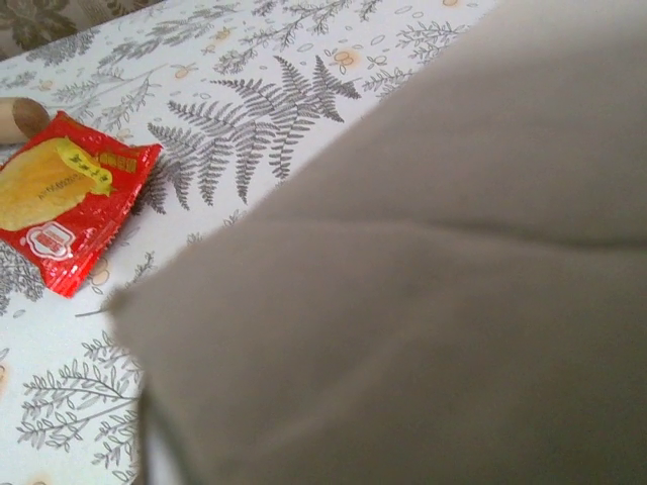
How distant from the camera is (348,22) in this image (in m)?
0.25

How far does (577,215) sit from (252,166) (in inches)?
6.01

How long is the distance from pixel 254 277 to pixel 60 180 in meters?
0.12

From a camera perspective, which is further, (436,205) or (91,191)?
(91,191)

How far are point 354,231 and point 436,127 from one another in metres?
0.07

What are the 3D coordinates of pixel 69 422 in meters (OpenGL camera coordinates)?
(-0.103, -0.072, -0.155)

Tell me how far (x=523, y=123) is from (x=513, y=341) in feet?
0.36

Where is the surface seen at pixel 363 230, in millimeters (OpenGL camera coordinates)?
(16, 5, -175)

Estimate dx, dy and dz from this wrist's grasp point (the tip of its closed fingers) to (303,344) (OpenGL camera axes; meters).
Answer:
(-0.011, -0.006, -0.062)

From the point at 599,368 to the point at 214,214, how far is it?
0.563 feet

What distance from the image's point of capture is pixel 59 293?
182 mm

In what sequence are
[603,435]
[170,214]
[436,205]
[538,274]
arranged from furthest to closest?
[170,214]
[436,205]
[538,274]
[603,435]

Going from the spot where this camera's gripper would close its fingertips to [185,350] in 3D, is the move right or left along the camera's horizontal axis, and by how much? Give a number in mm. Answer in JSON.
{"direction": "left", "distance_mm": 59}

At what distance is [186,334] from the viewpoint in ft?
0.54

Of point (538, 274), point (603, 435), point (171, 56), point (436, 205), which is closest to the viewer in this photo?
point (603, 435)

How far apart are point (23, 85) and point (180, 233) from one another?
208mm

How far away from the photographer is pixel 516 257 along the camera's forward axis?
15.8 centimetres

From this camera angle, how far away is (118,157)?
0.21 m

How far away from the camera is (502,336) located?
144 mm

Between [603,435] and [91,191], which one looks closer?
[603,435]

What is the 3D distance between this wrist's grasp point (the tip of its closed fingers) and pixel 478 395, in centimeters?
6.9

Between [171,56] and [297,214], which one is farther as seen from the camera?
[171,56]

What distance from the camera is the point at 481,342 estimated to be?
0.14 metres

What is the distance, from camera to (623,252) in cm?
15.2

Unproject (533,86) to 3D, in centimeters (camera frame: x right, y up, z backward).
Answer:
(10.7, 8.1, -20.3)

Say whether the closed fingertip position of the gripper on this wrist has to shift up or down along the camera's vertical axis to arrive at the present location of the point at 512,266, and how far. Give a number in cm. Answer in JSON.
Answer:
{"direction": "up", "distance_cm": 2.5}

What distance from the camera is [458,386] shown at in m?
0.14
